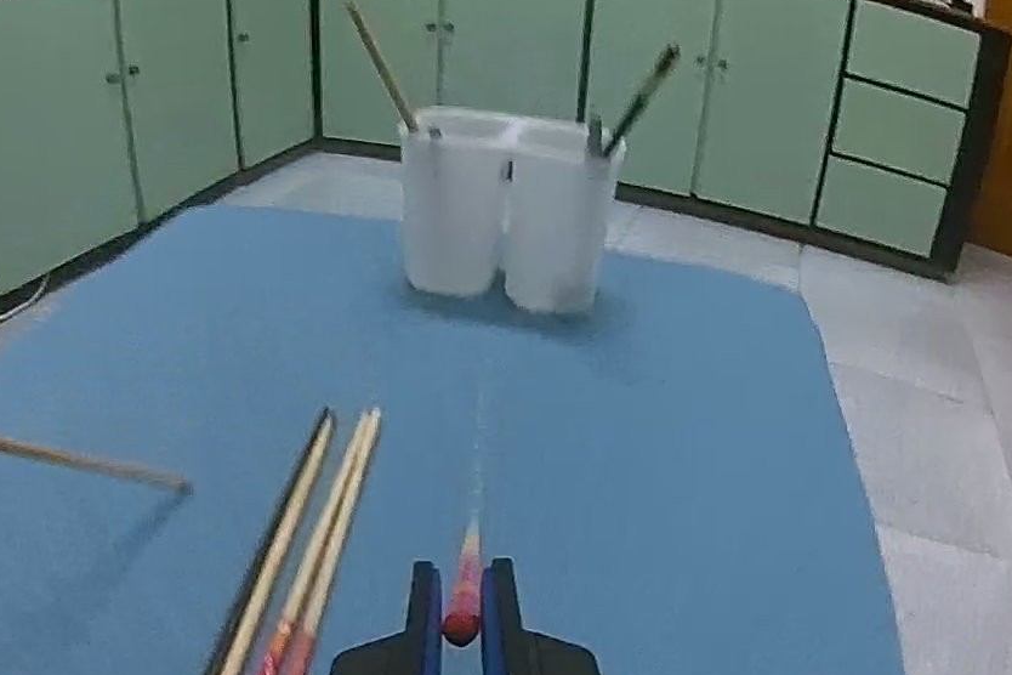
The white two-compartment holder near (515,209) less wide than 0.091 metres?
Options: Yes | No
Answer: No
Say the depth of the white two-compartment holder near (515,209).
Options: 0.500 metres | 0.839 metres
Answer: 0.500 metres
